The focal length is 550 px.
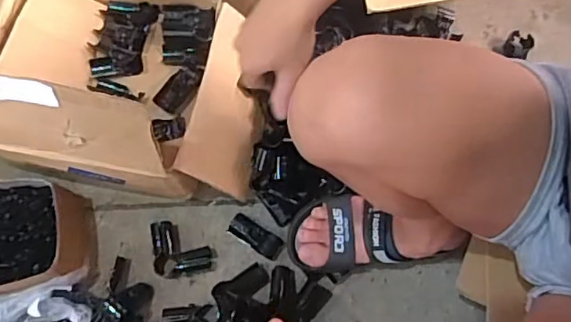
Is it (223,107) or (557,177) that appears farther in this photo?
(223,107)

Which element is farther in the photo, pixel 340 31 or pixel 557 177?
pixel 340 31

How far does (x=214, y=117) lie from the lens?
0.766 m

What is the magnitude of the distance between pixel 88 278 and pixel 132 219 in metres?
0.107

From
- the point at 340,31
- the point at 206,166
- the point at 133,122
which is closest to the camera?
the point at 133,122

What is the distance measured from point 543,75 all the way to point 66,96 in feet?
1.714

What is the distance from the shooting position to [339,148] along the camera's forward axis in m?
0.428

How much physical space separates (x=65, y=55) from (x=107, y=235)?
0.278 meters

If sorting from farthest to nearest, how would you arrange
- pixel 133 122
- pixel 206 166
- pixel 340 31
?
pixel 340 31 > pixel 206 166 > pixel 133 122

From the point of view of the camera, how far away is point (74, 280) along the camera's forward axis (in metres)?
0.780

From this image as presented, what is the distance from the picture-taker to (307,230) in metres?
0.779

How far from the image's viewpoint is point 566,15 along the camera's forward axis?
37.73 inches

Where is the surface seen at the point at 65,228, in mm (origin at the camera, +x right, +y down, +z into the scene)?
(-309, 95, 773)

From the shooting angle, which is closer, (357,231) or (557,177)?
(557,177)

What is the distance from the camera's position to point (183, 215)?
84.5 cm

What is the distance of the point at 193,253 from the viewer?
803 millimetres

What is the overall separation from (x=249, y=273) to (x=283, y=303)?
0.065 meters

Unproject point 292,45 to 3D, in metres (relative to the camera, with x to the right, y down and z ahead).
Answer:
(0.007, -0.121, 0.574)

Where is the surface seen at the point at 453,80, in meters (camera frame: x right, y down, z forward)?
(0.143, -0.068, 0.467)

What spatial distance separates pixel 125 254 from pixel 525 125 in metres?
0.592

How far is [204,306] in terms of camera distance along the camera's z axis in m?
0.782

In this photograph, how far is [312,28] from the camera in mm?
569

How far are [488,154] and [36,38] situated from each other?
66.2 cm
